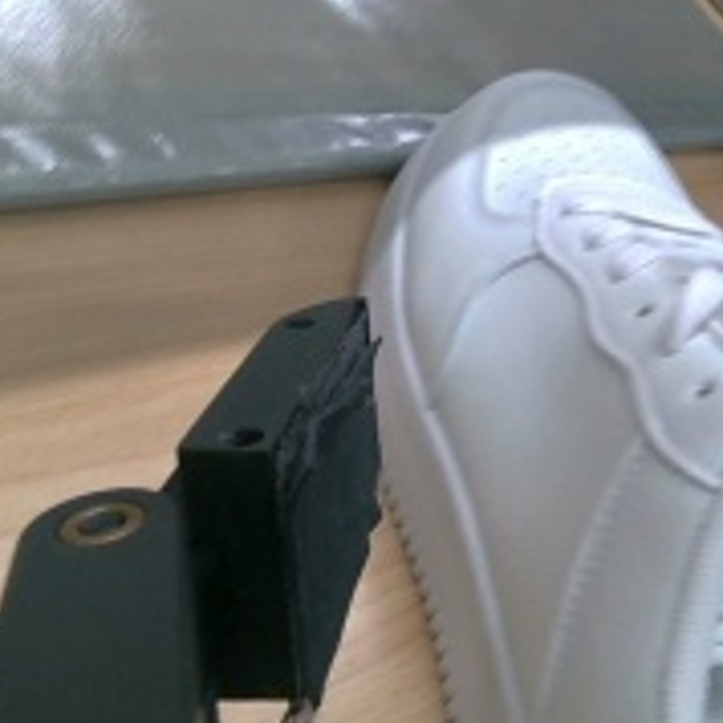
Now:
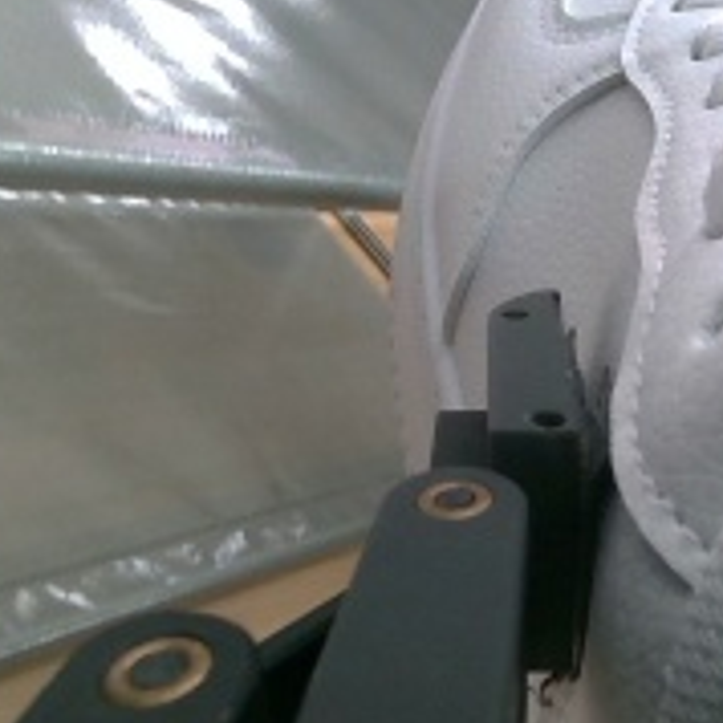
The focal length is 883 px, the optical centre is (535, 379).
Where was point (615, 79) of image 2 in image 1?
moved
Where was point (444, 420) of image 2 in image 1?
on the gripper
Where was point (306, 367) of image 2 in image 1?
out of view
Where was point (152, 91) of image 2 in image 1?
out of view
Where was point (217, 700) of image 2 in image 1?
on the gripper
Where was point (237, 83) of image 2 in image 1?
out of view
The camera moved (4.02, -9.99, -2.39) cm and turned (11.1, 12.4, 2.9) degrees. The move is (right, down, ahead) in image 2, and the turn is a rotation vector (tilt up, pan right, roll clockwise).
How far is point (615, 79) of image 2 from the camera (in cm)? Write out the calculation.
Same point in image 1: it moved, so can't triangulate
Depth by eye ~ 13.3 cm
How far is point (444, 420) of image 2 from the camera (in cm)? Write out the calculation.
Same point in image 1: it moves with the camera, so can't triangulate
Depth by eye ~ 9.3 cm
